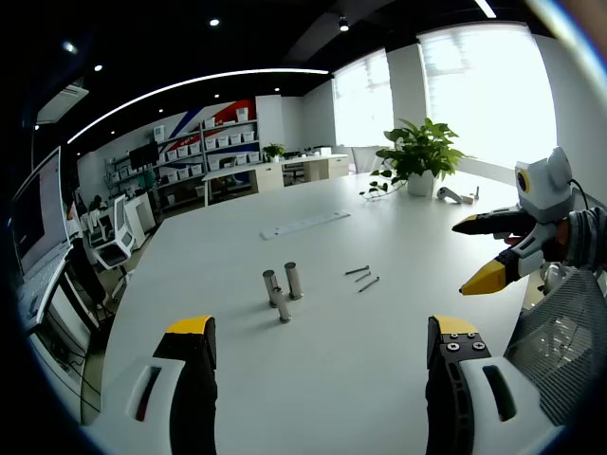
### Relative to the camera, is pixel (340,219) nearer than pixel (367,159)?
Yes

### Relative to the camera, is pixel (238,119) nearer than pixel (394,69)?
No

### Relative to the camera, is pixel (416,373) nearer than pixel (157,167)?
Yes

### Q: distance between pixel (367,159) and pixel (394,69)? A rough figure will do.
2.0 m

### Say how far pixel (340,219) is from pixel (302,120). A rough figure will do.
5.7 m

